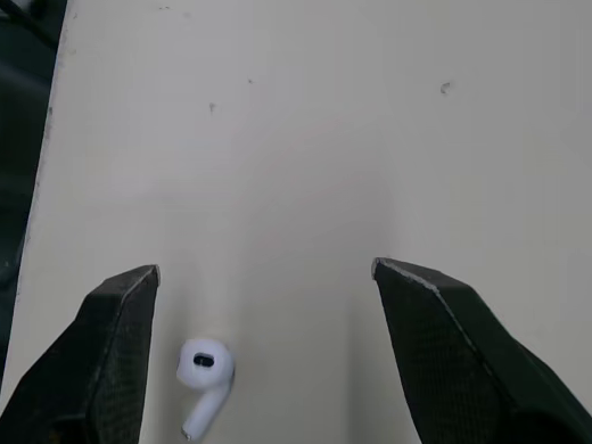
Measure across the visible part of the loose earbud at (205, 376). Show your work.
Real span ≈ 2.9 cm
Endpoints: (205, 338), (205, 433)
Apparent span = 433 − 338 = 95 px
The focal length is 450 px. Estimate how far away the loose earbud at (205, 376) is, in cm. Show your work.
Distance from the camera = focal length × real span ÷ apparent span = 450 × 2.9 ÷ 95 = 13.7 cm
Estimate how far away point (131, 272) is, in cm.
10.7
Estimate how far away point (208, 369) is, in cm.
13.7
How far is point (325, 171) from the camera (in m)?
0.146
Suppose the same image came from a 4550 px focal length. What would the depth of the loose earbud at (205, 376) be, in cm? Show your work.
Distance from the camera = focal length × real span ÷ apparent span = 4550 × 2.9 ÷ 95 = 138.9 cm
